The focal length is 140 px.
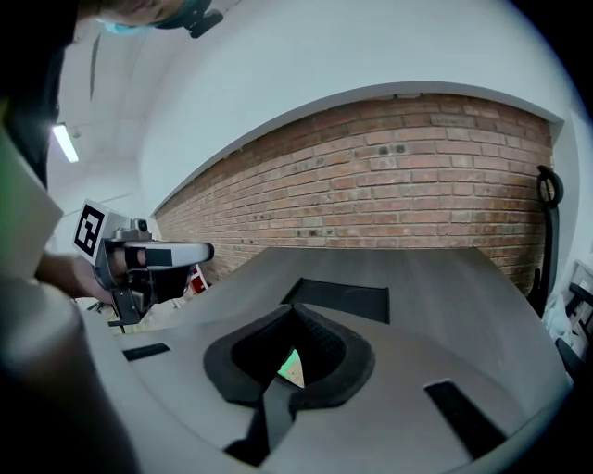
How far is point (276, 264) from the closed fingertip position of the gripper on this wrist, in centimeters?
59.2

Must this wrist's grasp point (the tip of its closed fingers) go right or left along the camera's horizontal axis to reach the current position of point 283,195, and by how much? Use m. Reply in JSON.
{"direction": "left", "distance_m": 0.061}

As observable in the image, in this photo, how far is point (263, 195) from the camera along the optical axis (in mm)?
830

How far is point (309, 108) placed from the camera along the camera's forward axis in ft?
1.498

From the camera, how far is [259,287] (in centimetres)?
52.7

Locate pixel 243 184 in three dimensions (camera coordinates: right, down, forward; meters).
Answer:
(-0.348, -0.338, 0.876)

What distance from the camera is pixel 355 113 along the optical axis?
1.507 ft

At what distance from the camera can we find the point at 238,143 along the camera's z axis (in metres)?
0.665

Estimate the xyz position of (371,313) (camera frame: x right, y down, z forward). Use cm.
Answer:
(15.6, 16.2, 24.6)

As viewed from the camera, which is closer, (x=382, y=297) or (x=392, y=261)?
(x=382, y=297)

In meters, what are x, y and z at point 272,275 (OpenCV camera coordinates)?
(-0.098, 0.178, 0.597)

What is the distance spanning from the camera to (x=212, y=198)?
42.72 inches

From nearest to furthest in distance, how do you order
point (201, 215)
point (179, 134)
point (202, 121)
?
1. point (202, 121)
2. point (179, 134)
3. point (201, 215)

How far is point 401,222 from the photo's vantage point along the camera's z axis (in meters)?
0.531

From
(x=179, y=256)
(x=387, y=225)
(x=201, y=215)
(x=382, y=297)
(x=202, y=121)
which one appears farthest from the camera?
(x=201, y=215)

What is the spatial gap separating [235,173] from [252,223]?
0.367 metres

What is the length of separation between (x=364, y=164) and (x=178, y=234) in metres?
2.553

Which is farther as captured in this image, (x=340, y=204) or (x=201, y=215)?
(x=201, y=215)

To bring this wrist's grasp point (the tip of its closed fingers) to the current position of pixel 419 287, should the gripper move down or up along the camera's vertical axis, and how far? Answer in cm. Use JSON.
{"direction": "down", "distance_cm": 10.9}

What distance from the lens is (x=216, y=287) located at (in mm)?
565

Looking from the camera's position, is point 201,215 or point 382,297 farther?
point 201,215

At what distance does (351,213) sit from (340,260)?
22.7 cm

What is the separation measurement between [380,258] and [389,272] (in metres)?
0.103

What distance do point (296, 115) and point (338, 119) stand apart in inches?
7.42

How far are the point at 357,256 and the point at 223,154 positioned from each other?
3.174 feet

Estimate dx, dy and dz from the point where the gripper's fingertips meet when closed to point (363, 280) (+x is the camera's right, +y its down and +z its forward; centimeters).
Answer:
(24.6, 10.5, 34.3)

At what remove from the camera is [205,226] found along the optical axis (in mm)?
1300
